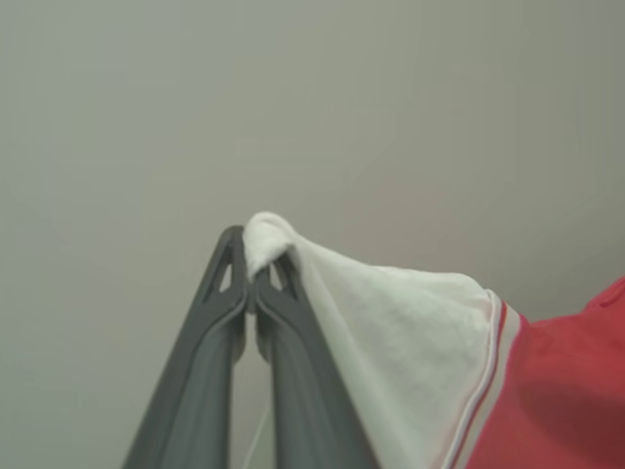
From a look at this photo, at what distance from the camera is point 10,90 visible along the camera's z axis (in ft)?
0.950

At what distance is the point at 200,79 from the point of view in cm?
32.3

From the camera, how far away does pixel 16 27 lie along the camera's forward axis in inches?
10.96

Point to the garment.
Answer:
[622, 394]

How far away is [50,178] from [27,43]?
0.111 m

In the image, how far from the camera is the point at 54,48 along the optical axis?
0.291 meters

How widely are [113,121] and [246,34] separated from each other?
0.132m

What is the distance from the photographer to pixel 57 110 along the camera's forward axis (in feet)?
0.993

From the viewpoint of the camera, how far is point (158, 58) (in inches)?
12.29

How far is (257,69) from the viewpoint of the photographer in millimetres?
329

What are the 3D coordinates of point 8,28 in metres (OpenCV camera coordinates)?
(-0.238, -0.164, 0.277)

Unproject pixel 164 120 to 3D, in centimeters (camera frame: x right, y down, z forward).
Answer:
(-12.2, -9.6, 32.4)

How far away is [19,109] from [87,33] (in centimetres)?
8.4

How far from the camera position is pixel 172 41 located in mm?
312
